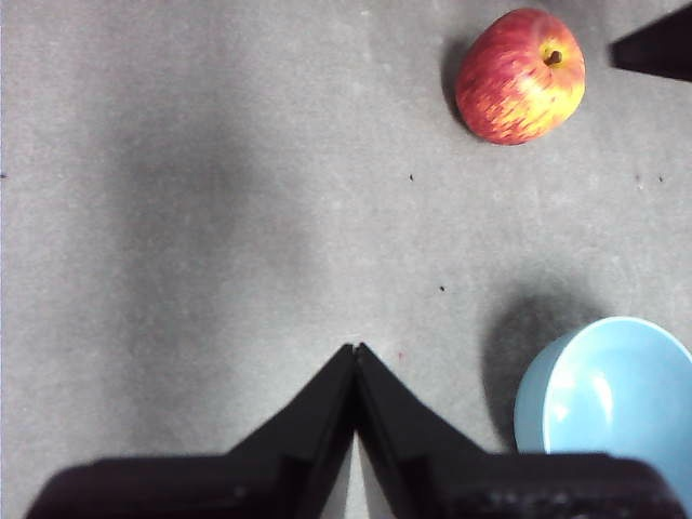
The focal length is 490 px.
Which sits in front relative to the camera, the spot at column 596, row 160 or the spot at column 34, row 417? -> The spot at column 34, row 417
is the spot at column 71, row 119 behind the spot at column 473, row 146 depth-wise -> No
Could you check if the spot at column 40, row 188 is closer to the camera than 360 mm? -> Yes
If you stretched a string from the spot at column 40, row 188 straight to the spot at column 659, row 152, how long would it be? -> 421 mm
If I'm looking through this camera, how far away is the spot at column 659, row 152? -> 387 mm
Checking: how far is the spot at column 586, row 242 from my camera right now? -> 344 mm
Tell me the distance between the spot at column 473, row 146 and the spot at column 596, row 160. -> 104 mm
